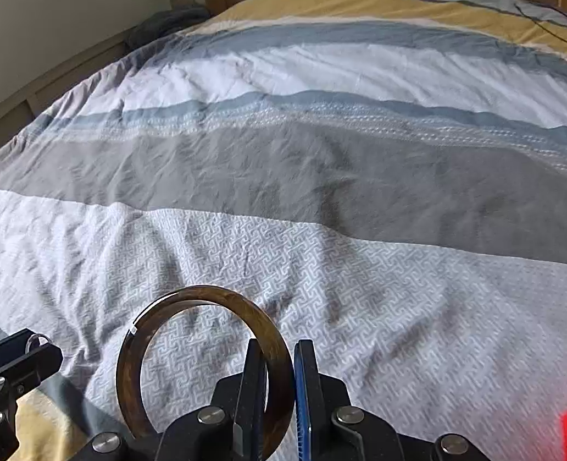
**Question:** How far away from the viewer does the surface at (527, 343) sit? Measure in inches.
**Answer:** 6.2 inches

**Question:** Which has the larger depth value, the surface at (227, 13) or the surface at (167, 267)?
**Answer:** The surface at (227, 13)

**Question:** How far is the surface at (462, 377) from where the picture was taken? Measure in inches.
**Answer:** 6.1 inches

